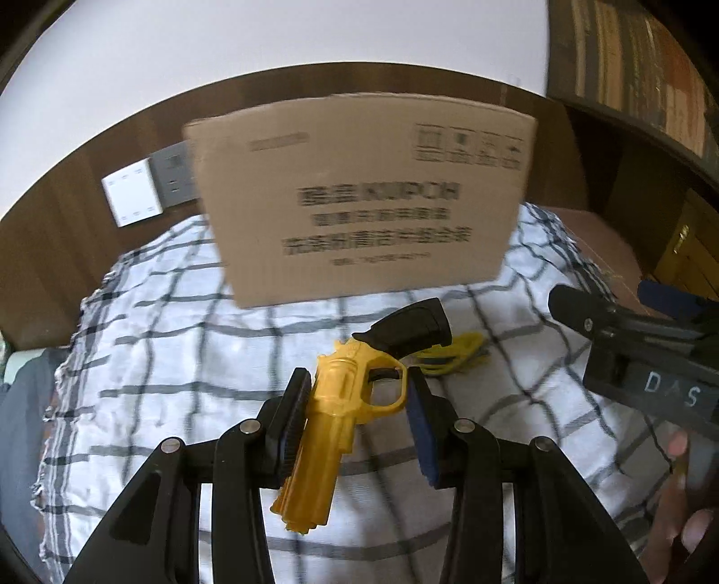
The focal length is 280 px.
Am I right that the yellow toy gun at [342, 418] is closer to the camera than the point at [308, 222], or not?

Yes.

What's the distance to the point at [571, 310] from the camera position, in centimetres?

10.0 centimetres.

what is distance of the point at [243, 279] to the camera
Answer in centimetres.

19.3 centimetres.

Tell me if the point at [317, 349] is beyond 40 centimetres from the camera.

No.

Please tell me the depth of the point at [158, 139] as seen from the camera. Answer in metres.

0.241 metres.

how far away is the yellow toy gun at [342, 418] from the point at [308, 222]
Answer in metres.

0.122 metres.

